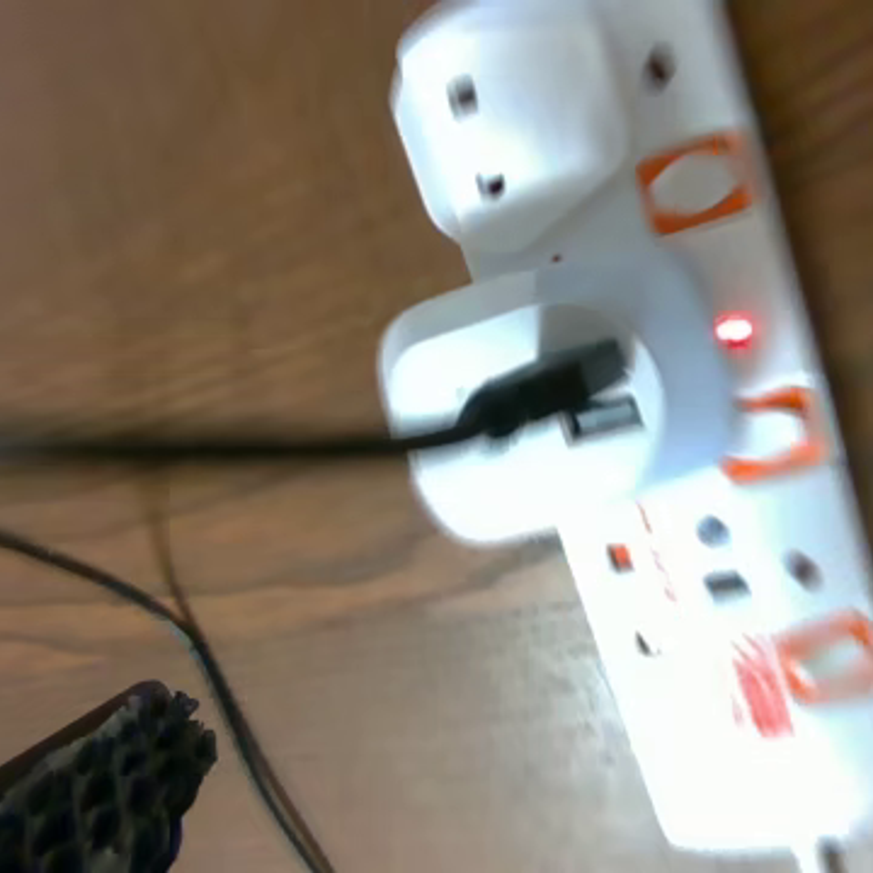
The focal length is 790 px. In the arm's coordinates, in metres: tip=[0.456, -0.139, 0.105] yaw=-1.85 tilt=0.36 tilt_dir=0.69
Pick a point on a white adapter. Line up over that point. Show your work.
White adapter: pixel (500, 488)
Going straight down, the gripper lands at: (666, 505)
Gap right in the picture ≈ -0.028 m
Gap up in the picture ≈ 0.010 m
Picture right, in the arm's axes = (cos(yaw), sin(yaw)) = (cos(-1.85), sin(-1.85)) = (-0.276, -0.961)
Picture up, in the arm's axes = (-sin(yaw), cos(yaw)) = (0.961, -0.276)
Move = gap right × picture right + gap up × picture up = -0.028 × (-0.276, -0.961) + 0.010 × (0.961, -0.276) = (0.017, 0.024) m
New position = tip + move = (0.456, -0.139) + (0.017, 0.024) = (0.473, -0.115) m
Length of the move = √(0.017² + 0.024²) = 0.029 m
Lined up to begin with (within 0.02 m)? 0.029 ≥ 0.02, so no
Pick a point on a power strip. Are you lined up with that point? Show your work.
Power strip: pixel (721, 561)
Going straight down, the gripper lands at: (666, 505)
Gap right in the picture ≈ 0.013 m
Gap up in the picture ≈ -0.013 m
Picture right, in the arm's axes = (cos(yaw), sin(yaw)) = (cos(-1.85), sin(-1.85)) = (-0.276, -0.961)
Picture up, in the arm's axes = (-sin(yaw), cos(yaw)) = (0.961, -0.276)
Move = gap right × picture right + gap up × picture up = 0.013 × (-0.276, -0.961) + (-0.013) × (0.961, -0.276) = (-0.016, -0.009) m
New position = tip + move = (0.456, -0.139) + (-0.016, -0.009) = (0.440, -0.148) m
Length of the move = √((-0.016)² + (-0.009)²) = 0.018 m
Lined up (within 0.02 m)? 0.018 < 0.02, so yes
